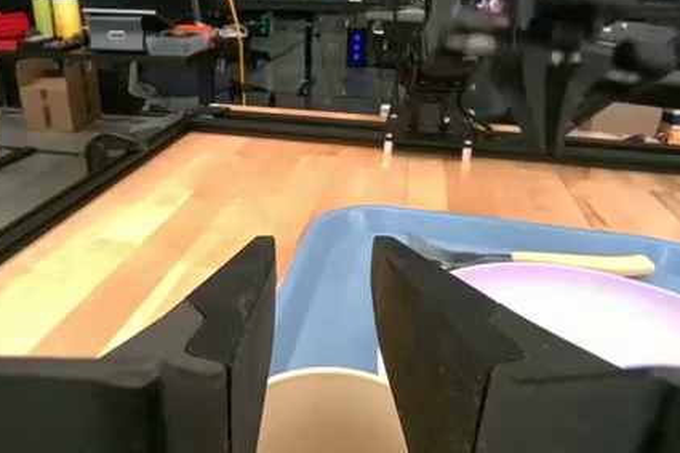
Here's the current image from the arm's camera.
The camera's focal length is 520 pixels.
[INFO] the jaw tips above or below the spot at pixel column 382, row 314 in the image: Above.
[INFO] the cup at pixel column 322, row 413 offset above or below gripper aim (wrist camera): 9.6 cm down.
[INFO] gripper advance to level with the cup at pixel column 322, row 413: 5.4 cm.
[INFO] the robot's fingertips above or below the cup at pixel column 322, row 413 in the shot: Above.
